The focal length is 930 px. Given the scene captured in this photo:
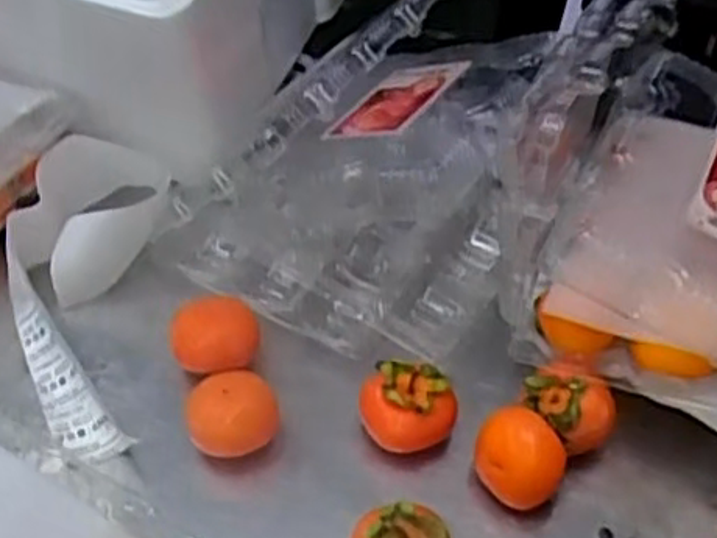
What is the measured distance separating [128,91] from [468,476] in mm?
347

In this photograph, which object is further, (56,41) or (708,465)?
(56,41)

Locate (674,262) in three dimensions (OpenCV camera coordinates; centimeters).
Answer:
(16.2, -0.3, 49.1)

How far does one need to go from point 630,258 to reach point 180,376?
28.1cm

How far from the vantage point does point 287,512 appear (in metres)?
0.525

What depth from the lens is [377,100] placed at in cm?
60.2

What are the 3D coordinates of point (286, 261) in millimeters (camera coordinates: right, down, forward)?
(-47, -5, 604)

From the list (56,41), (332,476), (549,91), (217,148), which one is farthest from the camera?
(217,148)

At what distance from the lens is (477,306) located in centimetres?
60.8

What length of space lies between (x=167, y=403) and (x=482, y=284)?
0.216 m

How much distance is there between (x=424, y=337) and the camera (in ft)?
1.880

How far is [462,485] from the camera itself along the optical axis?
542 millimetres

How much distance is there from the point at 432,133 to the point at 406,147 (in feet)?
0.059

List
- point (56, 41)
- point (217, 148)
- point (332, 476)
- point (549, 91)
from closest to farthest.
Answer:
point (549, 91)
point (332, 476)
point (56, 41)
point (217, 148)

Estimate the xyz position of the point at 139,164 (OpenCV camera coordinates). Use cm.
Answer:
(-15.9, -7.6, 67.3)

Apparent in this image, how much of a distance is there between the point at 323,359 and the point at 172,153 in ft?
0.690

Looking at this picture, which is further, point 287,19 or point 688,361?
point 287,19

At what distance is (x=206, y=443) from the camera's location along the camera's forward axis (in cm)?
53.0

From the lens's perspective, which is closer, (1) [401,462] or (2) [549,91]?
(2) [549,91]

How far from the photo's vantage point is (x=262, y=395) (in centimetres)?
52.6

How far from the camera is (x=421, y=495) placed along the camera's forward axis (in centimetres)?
53.5

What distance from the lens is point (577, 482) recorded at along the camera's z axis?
1.785ft

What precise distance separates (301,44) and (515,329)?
0.308 m
